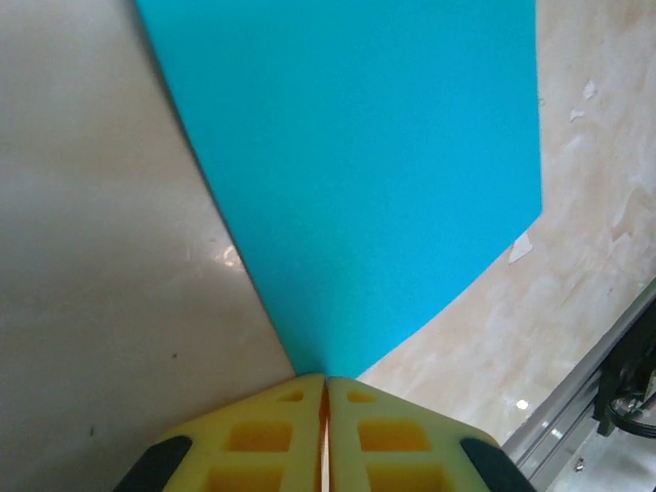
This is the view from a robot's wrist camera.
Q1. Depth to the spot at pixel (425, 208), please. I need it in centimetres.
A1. I'd estimate 10.0 centimetres.

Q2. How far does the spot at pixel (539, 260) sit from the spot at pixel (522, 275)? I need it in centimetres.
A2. roughly 1.2 centimetres

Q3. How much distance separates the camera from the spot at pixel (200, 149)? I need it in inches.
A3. Roughly 2.4 inches from the viewpoint.

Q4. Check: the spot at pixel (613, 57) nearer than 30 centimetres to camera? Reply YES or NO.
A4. YES

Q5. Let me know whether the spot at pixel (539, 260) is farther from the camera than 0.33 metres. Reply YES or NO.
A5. NO

